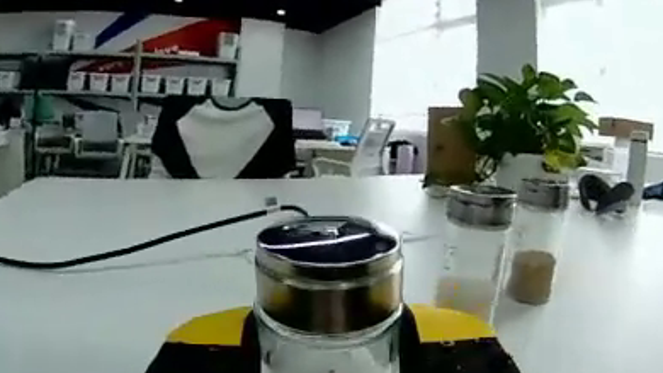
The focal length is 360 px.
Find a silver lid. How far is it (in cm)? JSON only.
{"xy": [327, 268], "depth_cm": 8.5}
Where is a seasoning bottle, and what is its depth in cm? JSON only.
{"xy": [478, 208], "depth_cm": 23.1}
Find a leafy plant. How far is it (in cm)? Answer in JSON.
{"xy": [509, 118], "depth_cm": 84.4}
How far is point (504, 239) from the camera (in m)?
0.235
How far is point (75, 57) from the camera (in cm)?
377.2
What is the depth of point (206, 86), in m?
4.601
